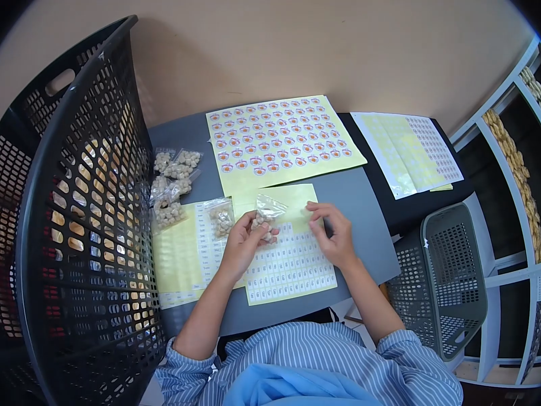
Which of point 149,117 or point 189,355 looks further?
point 149,117

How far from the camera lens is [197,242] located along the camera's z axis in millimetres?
357

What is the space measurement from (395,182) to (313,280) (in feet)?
1.283

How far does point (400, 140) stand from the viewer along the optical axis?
23.51 inches

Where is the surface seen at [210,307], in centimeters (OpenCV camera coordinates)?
(-9.0, 15.5, 27.4)

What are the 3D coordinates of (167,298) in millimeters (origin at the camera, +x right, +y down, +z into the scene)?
(-187, 171, 316)

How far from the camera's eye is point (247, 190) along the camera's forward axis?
0.394m

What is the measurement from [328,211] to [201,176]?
26.0 centimetres

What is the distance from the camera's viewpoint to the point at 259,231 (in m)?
0.306

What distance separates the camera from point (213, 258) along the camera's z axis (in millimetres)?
351

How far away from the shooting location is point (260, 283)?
343 mm

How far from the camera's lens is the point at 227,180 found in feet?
1.325

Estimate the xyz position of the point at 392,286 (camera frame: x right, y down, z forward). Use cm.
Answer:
(52.2, 35.1, 72.5)

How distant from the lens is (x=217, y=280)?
286mm

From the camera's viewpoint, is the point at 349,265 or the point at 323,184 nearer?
the point at 349,265

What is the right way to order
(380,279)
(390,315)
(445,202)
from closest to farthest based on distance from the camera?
(390,315)
(380,279)
(445,202)

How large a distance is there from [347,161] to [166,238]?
41.6 centimetres

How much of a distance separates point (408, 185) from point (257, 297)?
0.526 m

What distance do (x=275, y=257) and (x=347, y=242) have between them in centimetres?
12.8

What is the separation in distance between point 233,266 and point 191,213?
151 mm

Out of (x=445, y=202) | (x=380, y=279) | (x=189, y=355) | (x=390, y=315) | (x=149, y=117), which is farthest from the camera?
(x=445, y=202)

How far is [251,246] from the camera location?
0.301 metres
